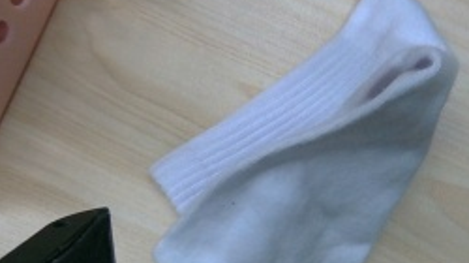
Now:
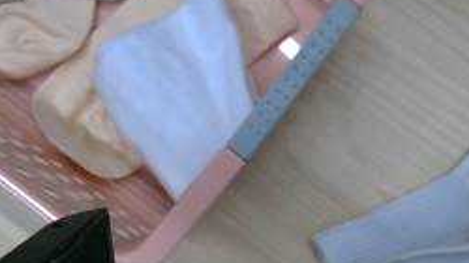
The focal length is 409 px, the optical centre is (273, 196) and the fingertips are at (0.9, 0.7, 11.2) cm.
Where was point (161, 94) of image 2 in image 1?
out of view
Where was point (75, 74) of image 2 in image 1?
out of view
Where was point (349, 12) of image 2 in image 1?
out of view
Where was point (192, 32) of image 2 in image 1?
out of view
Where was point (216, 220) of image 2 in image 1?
[12, 174]
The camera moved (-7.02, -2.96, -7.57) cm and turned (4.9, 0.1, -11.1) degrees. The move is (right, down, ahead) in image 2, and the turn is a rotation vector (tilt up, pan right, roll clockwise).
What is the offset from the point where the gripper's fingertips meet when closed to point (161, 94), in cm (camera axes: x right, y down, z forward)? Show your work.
In image 1: out of view, so can't triangulate
Estimated depth ~ 20.6 cm
Right of the camera = (x - centre x) * depth / focal length = (161 - 273) * 20.6 / 409 = -5.6 cm
Down from the camera = (y - centre y) * depth / focal length = (94 - 196) * 20.6 / 409 = -5.1 cm
From the fingertips = (right, down, depth) - fingertips = (-5.6, -5.1, 20.6) - (0.9, 0.7, 11.2) = (-6.5, -5.8, 9.4) cm
Between the fingers? no
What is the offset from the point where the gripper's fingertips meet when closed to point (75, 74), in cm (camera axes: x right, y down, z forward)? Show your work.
In image 1: out of view, so can't triangulate
Estimated depth ~ 23.7 cm
Right of the camera = (x - centre x) * depth / focal length = (75 - 273) * 23.7 / 409 = -11.5 cm
Down from the camera = (y - centre y) * depth / focal length = (74 - 196) * 23.7 / 409 = -7.1 cm
From the fingertips = (right, down, depth) - fingertips = (-11.5, -7.1, 23.7) - (0.9, 0.7, 11.2) = (-12.4, -7.8, 12.5) cm
Between the fingers? no
